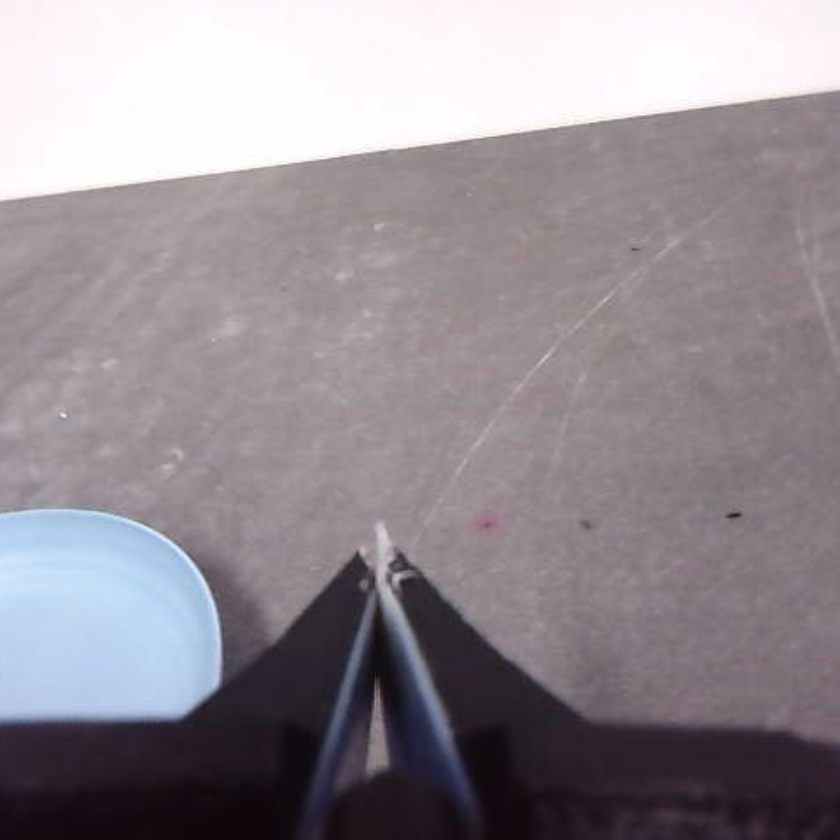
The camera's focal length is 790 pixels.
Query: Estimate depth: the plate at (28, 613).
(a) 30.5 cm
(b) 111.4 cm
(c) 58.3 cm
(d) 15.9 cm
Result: (a) 30.5 cm
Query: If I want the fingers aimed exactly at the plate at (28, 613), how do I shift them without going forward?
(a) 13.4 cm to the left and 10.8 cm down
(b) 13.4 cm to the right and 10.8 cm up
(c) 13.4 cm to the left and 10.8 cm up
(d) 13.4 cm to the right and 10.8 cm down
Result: (a) 13.4 cm to the left and 10.8 cm down
